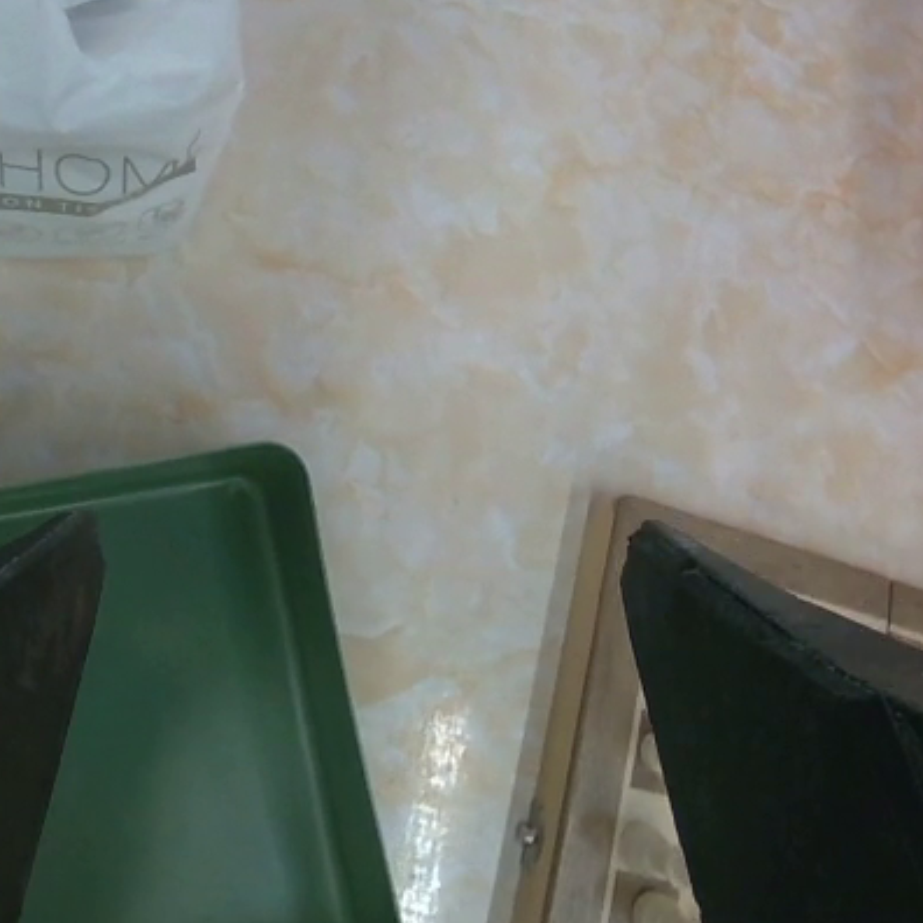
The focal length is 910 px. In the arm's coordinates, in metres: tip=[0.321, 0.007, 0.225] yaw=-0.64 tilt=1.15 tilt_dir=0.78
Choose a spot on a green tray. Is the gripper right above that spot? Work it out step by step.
Green tray: at (210, 851)
Going straight down, the gripper lands at: (188, 612)
Gap right in the image ≈ 0.012 m
Gap up in the image ≈ -0.085 m
Image right, in the arm's axes = (cos(yaw), sin(yaw)) = (cos(-0.64), sin(-0.64)) = (0.802, -0.597)
Image up, in the arm's axes = (-sin(yaw), cos(yaw)) = (0.597, 0.802)
Move = gap right × image right + gap up × image up = 0.012 × (0.802, -0.597) + (-0.085) × (0.597, 0.802) = (-0.041, -0.075) m
Goal = tip + move = (0.321, 0.007) + (-0.041, -0.075) = (0.280, -0.068) m
Length of the move = √((-0.041)² + (-0.075)²) = 0.085 m
Lined up (within 0.02 m)? 0.085 ≥ 0.02, so no
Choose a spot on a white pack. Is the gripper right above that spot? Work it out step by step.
White pack: at (19, 31)
Going straight down, the gripper lands at: (188, 612)
Gap right in the image ≈ -0.068 m
Gap up in the image ≈ 0.136 m
Image right, in the arm's axes = (cos(yaw), sin(yaw)) = (cos(-0.64), sin(-0.64)) = (0.802, -0.597)
Image up, in the arm's axes = (-sin(yaw), cos(yaw)) = (0.597, 0.802)
Move = gap right × image right + gap up × image up = -0.068 × (0.802, -0.597) + 0.136 × (0.597, 0.802) = (0.027, 0.150) m
Goal = tip + move = (0.321, 0.007) + (0.027, 0.150) = (0.348, 0.157) m
Length of the move = √(0.027² + 0.150²) = 0.152 m
Lined up (within 0.02 m)? 0.152 ≥ 0.02, so no
